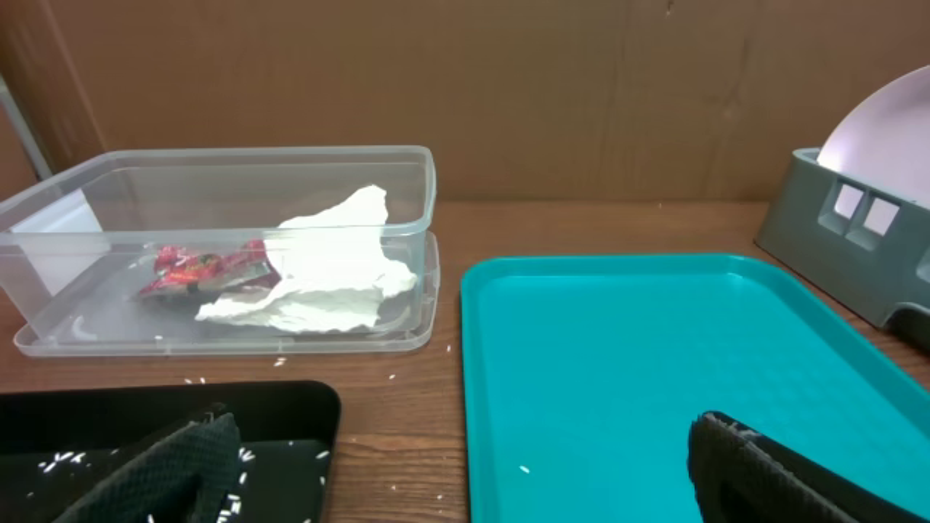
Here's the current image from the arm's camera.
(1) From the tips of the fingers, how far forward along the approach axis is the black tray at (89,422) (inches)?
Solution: 5.2 inches
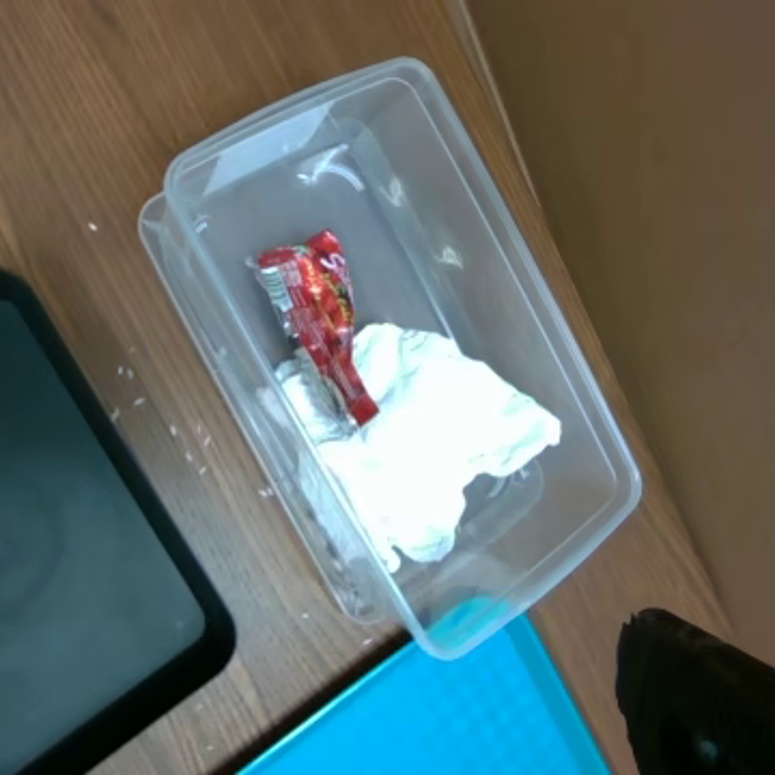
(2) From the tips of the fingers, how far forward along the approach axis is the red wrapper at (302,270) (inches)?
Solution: 15.2 inches
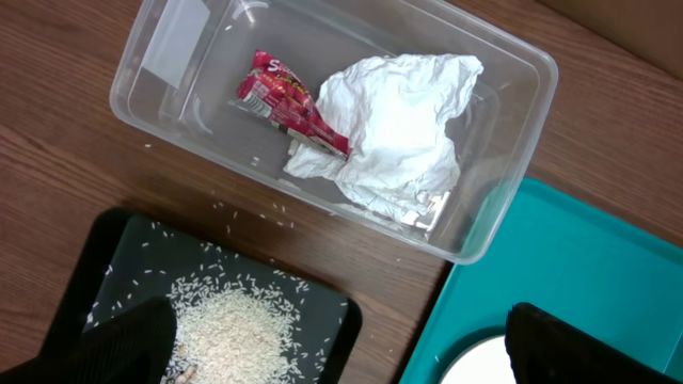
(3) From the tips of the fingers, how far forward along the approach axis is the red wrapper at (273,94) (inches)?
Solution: 11.1 inches
